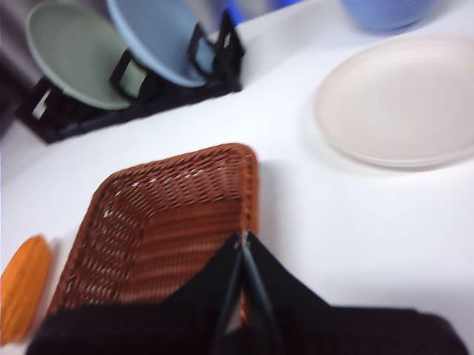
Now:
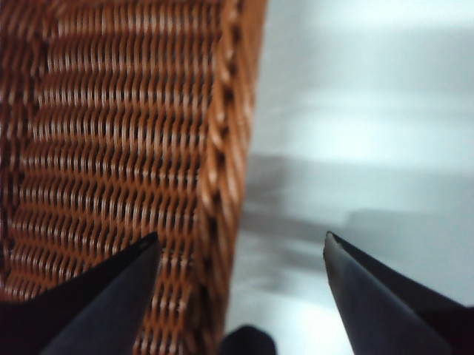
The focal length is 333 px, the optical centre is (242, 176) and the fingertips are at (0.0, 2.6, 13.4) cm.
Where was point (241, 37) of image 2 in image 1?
[251, 218]
